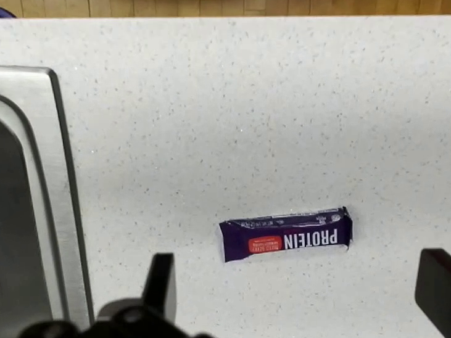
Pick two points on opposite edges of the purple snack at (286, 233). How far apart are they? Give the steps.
True span ~ 13.7 cm
Edge pixels: (223, 241), (351, 225)
Span in the image = sqrt((351 - 223)**2 + (241 - 225)**2) = 129 px
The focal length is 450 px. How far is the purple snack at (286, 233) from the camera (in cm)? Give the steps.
Distance from the camera = focal length * true span / span in the image = 450 * 13.7 / 129 = 47.8 cm
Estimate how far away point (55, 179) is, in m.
0.464
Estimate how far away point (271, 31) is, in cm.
41.5
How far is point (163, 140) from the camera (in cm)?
45.4
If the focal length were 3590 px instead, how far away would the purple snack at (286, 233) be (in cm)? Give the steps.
Distance from the camera = focal length * true span / span in the image = 3590 * 13.7 / 129 = 381.3 cm
